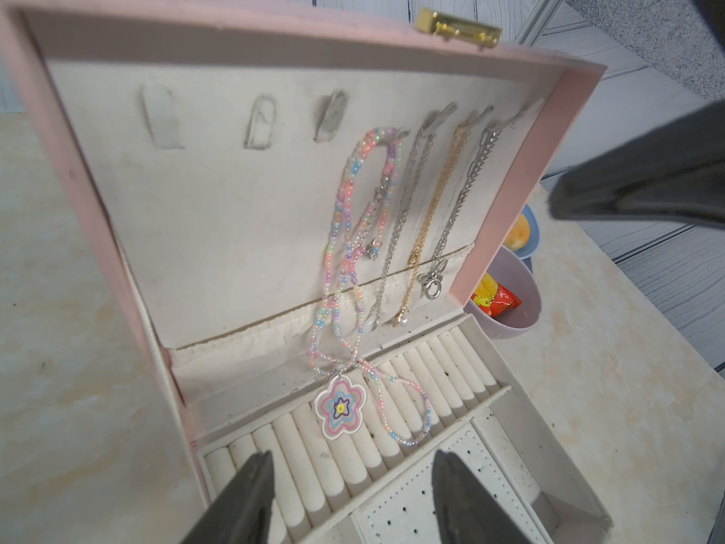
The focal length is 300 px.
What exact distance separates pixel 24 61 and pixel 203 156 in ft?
0.134

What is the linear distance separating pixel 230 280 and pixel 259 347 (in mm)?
50

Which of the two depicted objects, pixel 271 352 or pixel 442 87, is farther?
pixel 271 352

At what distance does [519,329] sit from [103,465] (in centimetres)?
35.9

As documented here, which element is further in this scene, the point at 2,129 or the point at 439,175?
the point at 2,129

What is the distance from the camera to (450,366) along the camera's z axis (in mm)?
247

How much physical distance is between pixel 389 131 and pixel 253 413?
15.5 cm

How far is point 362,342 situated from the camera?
0.219m

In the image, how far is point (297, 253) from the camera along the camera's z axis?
0.143m

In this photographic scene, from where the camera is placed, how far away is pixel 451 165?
0.171 metres

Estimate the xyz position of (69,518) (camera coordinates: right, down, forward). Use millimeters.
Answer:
(-178, 139, 166)

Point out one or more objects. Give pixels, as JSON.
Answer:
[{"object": "jewelry chain", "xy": [340, 409]}, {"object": "jewelry box", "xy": [64, 161]}]

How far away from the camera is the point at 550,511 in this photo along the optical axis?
253 mm

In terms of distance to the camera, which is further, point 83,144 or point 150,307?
point 150,307

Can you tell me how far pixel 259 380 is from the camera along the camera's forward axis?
0.580ft

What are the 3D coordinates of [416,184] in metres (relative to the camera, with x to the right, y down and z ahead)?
(0.028, -0.043, 0.165)

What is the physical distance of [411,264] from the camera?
210 mm

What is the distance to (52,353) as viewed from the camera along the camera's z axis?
0.671ft
